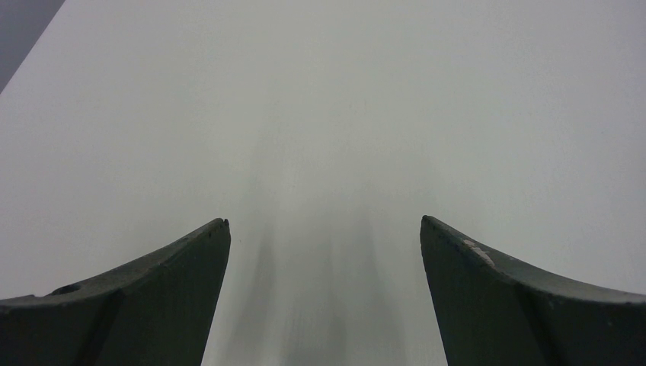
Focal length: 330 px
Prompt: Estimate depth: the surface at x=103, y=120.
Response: 248 millimetres

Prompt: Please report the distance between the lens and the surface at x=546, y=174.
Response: 224 millimetres

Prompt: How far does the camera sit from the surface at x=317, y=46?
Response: 285 millimetres

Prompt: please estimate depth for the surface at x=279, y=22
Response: 299 millimetres

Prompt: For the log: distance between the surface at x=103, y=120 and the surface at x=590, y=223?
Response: 347 millimetres

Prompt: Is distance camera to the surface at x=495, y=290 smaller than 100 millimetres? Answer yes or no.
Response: Yes

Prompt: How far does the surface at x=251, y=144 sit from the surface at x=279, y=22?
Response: 134 millimetres

